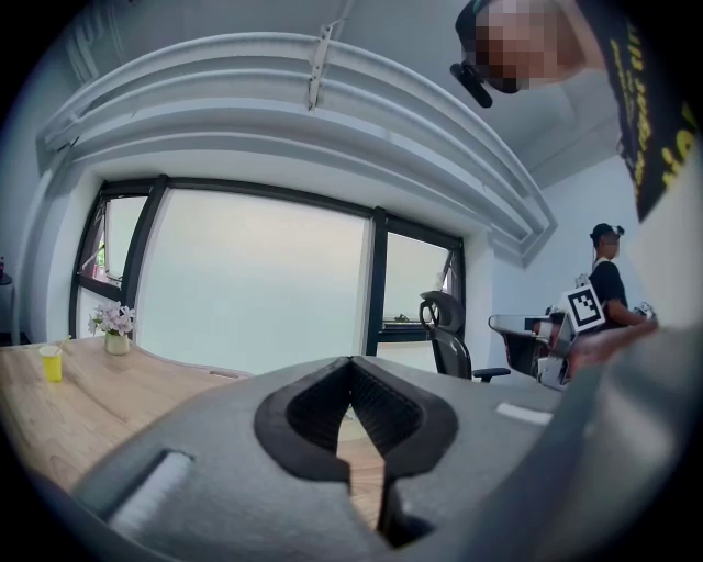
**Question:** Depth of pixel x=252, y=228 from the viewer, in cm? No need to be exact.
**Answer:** 96 centimetres from the camera.

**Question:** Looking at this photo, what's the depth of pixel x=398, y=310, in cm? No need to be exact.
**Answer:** It's roughly 125 centimetres from the lens.

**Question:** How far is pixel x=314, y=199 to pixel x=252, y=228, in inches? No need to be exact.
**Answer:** About 18 inches apart.

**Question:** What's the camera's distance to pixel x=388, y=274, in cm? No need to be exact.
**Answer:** Approximately 125 centimetres.

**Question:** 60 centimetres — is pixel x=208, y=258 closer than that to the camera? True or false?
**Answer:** false

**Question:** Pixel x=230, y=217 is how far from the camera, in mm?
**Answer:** About 920 millimetres from the camera.

